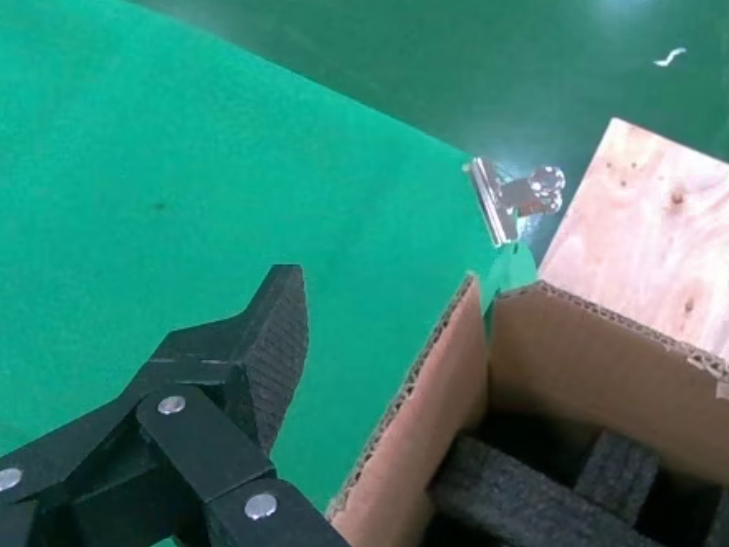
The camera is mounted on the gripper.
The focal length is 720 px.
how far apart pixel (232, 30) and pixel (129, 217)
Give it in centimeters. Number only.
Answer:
18.1
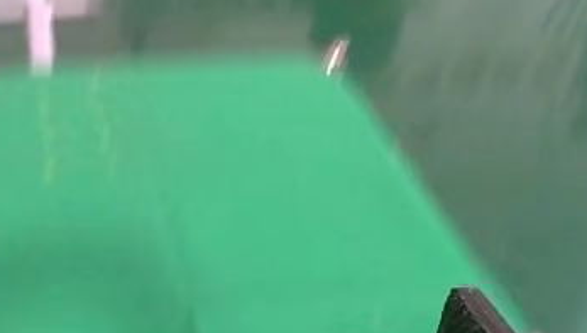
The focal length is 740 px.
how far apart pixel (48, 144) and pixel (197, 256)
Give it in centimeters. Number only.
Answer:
29.6
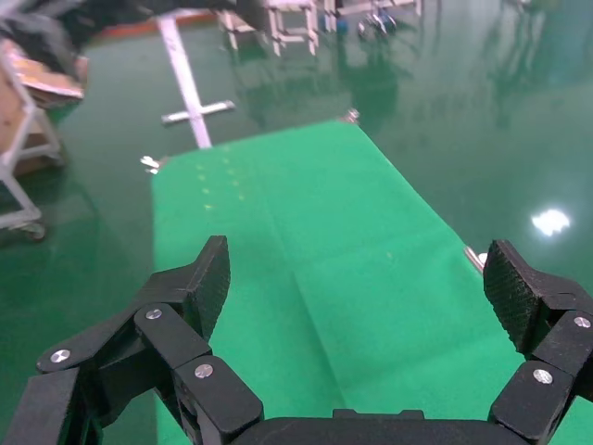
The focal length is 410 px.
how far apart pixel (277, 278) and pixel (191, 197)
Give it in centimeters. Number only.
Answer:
37.7
